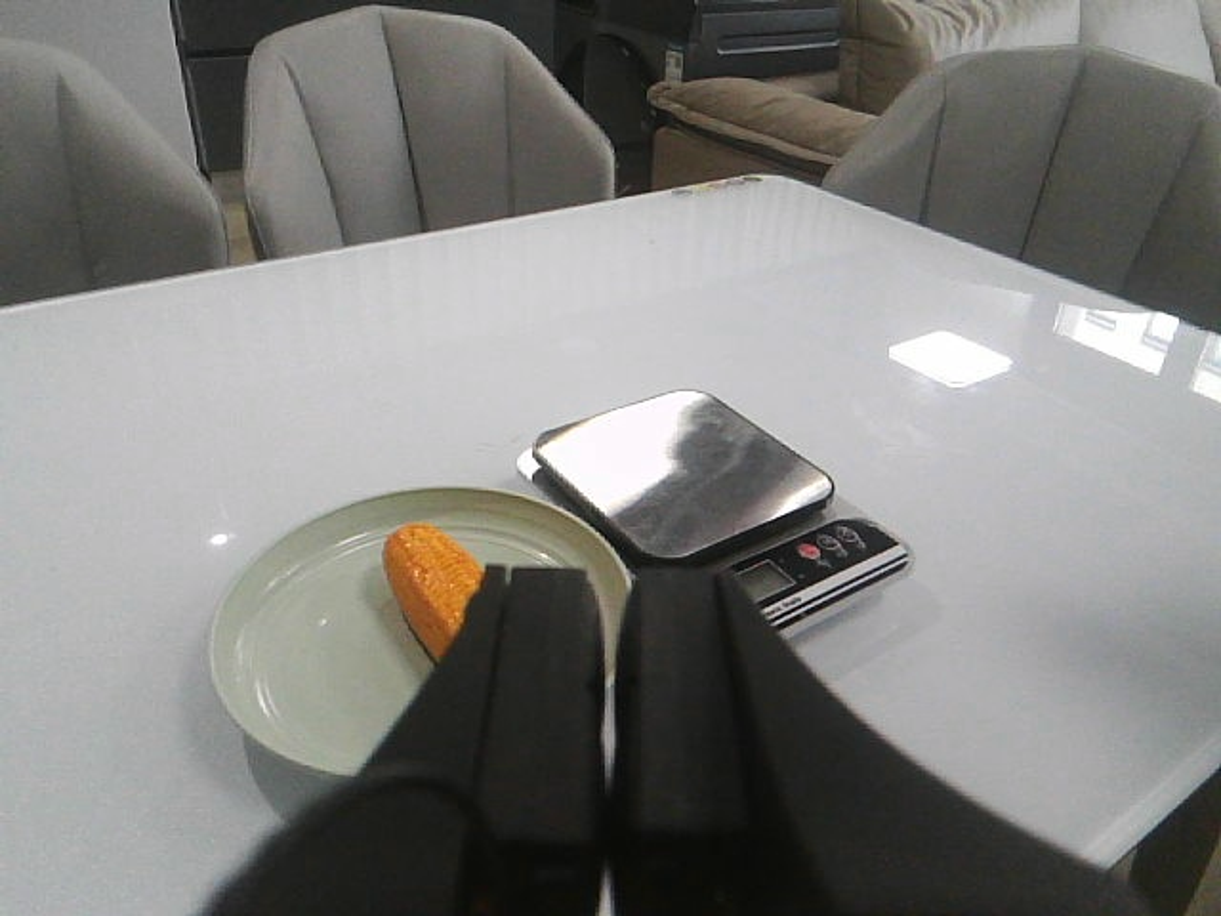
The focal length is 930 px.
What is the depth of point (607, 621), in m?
0.466
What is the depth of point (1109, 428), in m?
0.680
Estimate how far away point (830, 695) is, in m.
0.084
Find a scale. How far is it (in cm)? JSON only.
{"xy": [672, 472], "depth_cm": 54.0}
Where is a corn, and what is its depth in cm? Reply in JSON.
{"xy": [434, 577], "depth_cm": 44.4}
